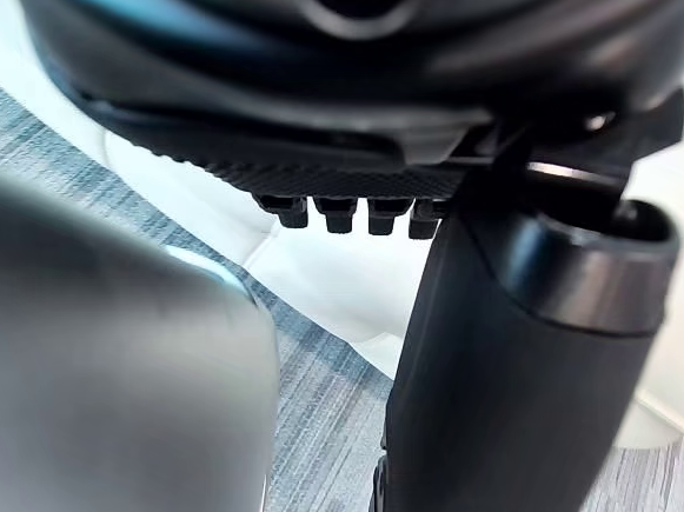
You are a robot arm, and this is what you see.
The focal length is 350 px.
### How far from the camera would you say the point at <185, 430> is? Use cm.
Roughly 11.6cm from the viewpoint.

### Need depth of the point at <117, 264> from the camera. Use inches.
It's 4.5in away.

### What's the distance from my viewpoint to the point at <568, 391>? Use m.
I'd say 0.044m.

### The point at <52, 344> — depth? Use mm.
Its depth is about 92mm.

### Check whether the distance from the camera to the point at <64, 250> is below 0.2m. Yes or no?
yes

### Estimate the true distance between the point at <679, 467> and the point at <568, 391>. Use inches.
Just about 55.7in.

